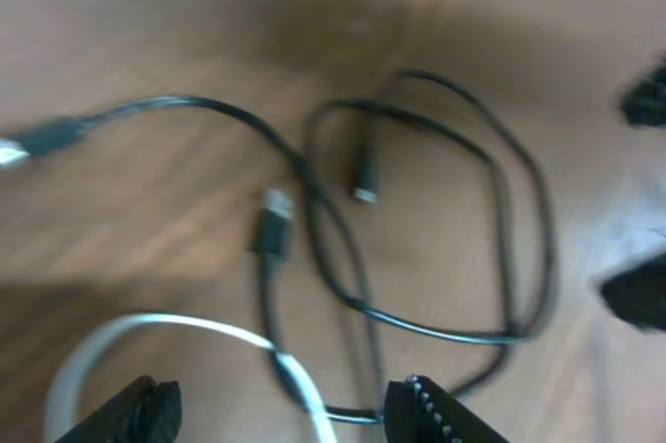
Prompt: In the direction the fingers point, how far is the small plug located at (3,151) ahead of the jaws?
A. 8.2 centimetres
B. 12.0 centimetres
Response: B.

Prompt: Tell me which way, left or right, the TCP should go for the small plug located at (3,151).
A. left
B. right
Response: A.

